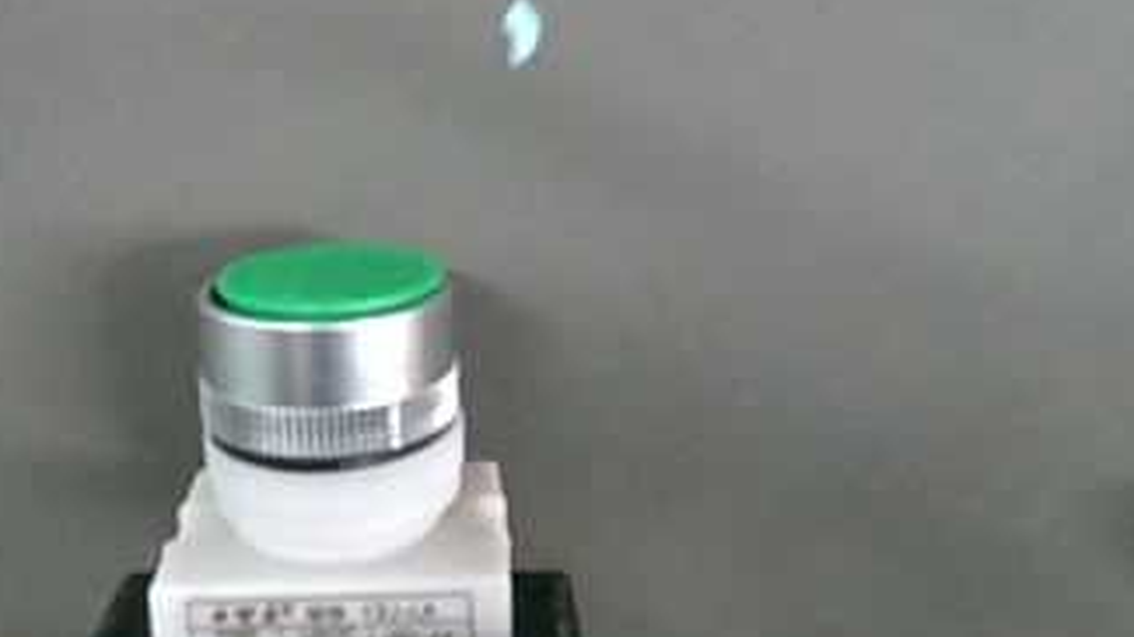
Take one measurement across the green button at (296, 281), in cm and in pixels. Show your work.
Physical size ≈ 2.4 cm
Edges: (218, 281), (442, 281)
Apparent size = 442 - 218 = 224 px
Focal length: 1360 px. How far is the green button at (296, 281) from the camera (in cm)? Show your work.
Depth = focal length × physical size / apparent size = 1360 × 2.4 / 224 = 14.6 cm
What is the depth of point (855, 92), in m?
0.164
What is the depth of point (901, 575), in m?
0.177
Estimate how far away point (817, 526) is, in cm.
17.6
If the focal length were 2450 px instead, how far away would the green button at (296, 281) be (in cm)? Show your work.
Depth = focal length × physical size / apparent size = 2450 × 2.4 / 224 = 26.2 cm
